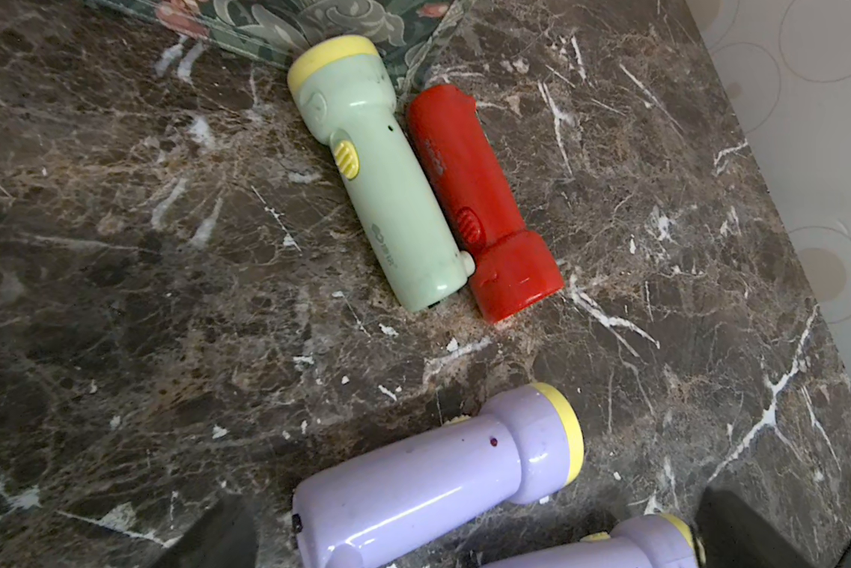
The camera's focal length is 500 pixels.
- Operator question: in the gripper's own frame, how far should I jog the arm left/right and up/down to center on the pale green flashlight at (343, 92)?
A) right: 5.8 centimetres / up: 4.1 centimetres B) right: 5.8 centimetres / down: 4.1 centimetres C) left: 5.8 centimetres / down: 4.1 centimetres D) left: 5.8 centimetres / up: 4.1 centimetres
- D) left: 5.8 centimetres / up: 4.1 centimetres
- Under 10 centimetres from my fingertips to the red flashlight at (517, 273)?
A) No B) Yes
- A) No
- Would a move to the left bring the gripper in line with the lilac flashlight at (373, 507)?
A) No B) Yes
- B) Yes
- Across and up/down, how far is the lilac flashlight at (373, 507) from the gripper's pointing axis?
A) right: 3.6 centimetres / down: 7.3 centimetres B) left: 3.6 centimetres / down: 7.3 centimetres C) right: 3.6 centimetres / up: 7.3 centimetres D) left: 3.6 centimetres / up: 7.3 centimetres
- B) left: 3.6 centimetres / down: 7.3 centimetres
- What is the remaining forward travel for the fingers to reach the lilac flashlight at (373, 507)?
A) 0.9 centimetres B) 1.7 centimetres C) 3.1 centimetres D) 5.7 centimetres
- D) 5.7 centimetres
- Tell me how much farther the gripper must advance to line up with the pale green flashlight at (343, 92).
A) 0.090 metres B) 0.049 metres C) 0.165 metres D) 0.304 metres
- C) 0.165 metres
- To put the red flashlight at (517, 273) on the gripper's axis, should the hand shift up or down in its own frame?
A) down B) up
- A) down
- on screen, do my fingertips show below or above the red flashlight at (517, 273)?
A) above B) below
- B) below
